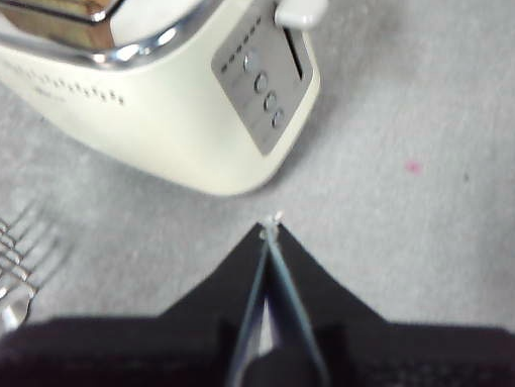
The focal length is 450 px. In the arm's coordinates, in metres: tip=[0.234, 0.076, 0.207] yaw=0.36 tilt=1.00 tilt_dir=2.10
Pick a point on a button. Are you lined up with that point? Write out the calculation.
Button: pixel (261, 81)
Where the gripper would land if lowered straight down: (354, 357)
Error right in the picture ≈ -0.032 m
Error up in the picture ≈ 0.144 m
Picture right, in the arm's axes = (cos(yaw), sin(yaw)) = (cos(0.36), sin(0.36)) = (0.936, 0.352)
Picture up, in the arm's axes = (-sin(yaw), cos(yaw)) = (-0.352, 0.936)
Move = error right · picture right + error up · picture up = -0.032 · (0.936, 0.352) + 0.144 · (-0.352, 0.936) = (-0.081, 0.124) m
Target = tip + move = (0.234, 0.076) + (-0.081, 0.124) = (0.153, 0.200) m
Length of the move = √((-0.081)² + 0.124²) = 0.148 m
Lined up (within 0.02 m)? 0.148 ≥ 0.02, so no
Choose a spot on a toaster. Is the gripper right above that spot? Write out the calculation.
Toaster: pixel (186, 78)
Where the gripper would land if lowered straight down: (354, 357)
Error right in the picture ≈ -0.061 m
Error up in the picture ≈ 0.111 m
Picture right, in the arm's axes = (cos(yaw), sin(yaw)) = (cos(0.36), sin(0.36)) = (0.936, 0.352)
Picture up, in the arm's axes = (-sin(yaw), cos(yaw)) = (-0.352, 0.936)
Move = error right · picture right + error up · picture up = -0.061 · (0.936, 0.352) + 0.111 · (-0.352, 0.936) = (-0.096, 0.082) m
Target = tip + move = (0.234, 0.076) + (-0.096, 0.082) = (0.138, 0.158) m
Length of the move = √((-0.096)² + 0.082²) = 0.126 m
Lined up (within 0.02 m)? 0.126 ≥ 0.02, so no
